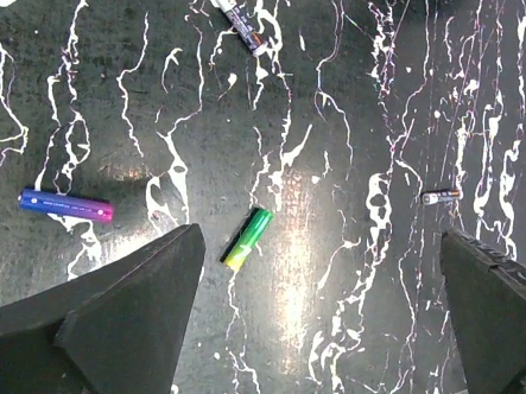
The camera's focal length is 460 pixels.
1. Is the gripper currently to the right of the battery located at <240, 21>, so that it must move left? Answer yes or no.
Yes
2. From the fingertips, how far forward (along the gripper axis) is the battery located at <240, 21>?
~173 millimetres
